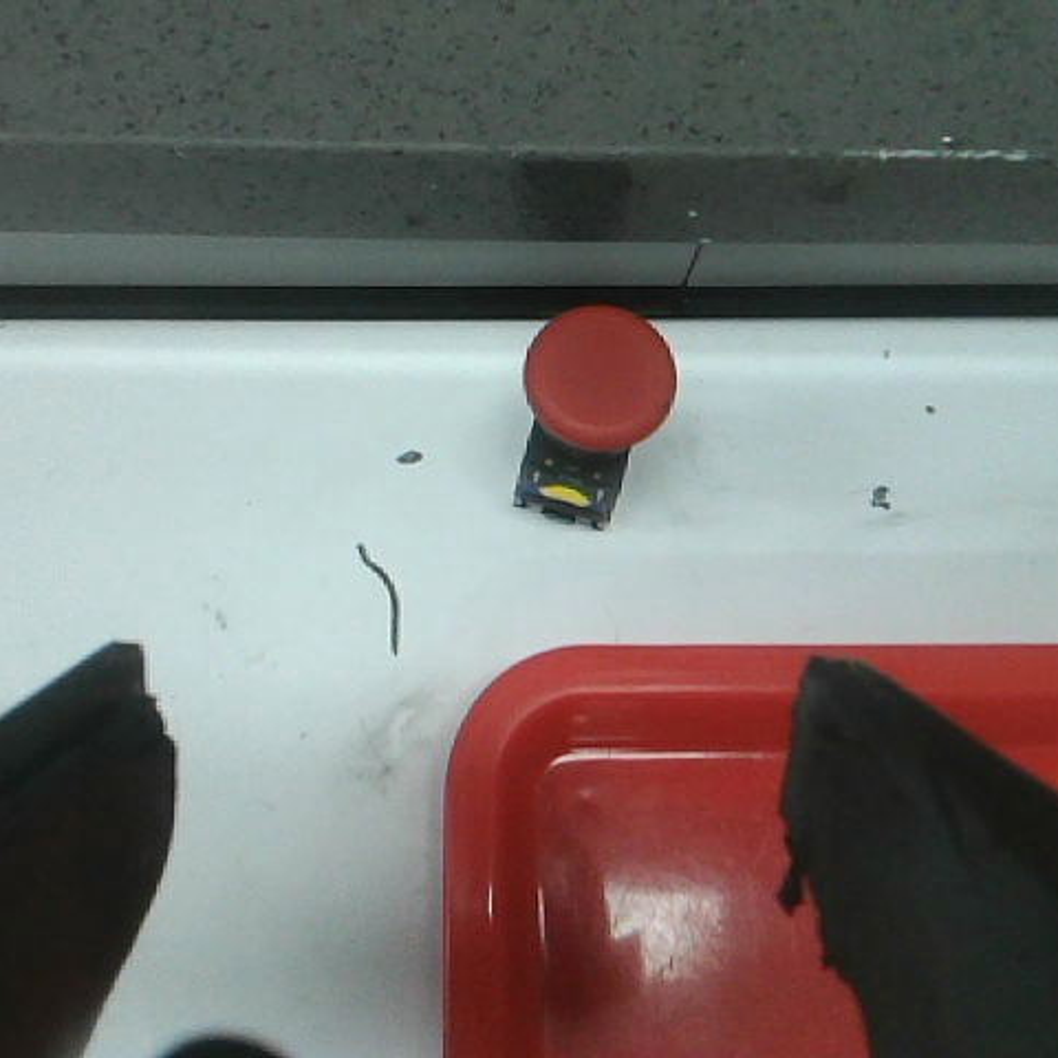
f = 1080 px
How wide does the hand have to open to take the red button in inches?
Answer: 1.5 inches, roughly.
What is the distance between the camera and the red button in inches?
Answer: Estimated at 10.5 inches.
In the actual world, the red tray at pixel [616, 924] is how far from the red button at pixel [602, 375] in inches?
Answer: About 5.7 inches.
